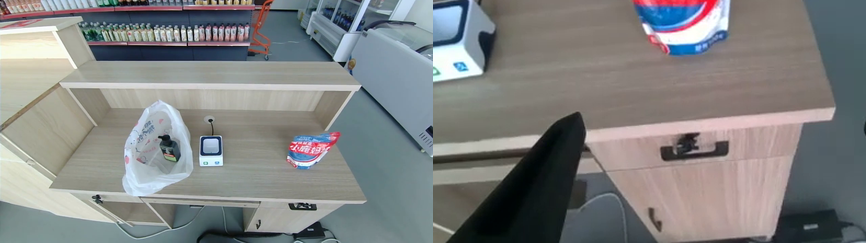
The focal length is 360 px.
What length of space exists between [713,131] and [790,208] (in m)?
0.73

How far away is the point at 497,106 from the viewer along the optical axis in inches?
22.10

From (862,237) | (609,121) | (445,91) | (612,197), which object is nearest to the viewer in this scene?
(609,121)

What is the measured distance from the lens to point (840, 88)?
129.2 cm

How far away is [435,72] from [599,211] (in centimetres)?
72.9

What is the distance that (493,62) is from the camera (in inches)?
24.43

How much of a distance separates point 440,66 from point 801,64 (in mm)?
540

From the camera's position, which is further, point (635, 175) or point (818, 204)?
point (818, 204)

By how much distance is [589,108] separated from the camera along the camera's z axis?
0.52 metres

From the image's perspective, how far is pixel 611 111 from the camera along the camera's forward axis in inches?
20.02

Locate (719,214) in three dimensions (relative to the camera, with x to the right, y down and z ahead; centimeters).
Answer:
(16.3, 21.4, 80.8)

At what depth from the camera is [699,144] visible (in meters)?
0.52

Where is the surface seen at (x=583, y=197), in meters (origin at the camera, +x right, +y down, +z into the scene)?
(-0.220, 0.261, 1.252)

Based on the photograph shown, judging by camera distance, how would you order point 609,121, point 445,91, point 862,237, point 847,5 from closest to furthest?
point 609,121 < point 445,91 < point 862,237 < point 847,5

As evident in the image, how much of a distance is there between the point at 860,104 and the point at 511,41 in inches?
46.40

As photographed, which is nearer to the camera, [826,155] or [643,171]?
[643,171]

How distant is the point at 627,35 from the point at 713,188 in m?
0.32

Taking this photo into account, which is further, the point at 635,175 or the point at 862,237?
the point at 862,237

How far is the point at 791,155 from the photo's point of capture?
576mm

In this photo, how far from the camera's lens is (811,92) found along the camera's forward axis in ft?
1.51

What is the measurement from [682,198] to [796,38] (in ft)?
1.28

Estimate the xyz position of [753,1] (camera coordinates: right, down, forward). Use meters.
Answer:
(0.172, -0.198, 0.582)

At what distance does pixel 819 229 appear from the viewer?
1004mm
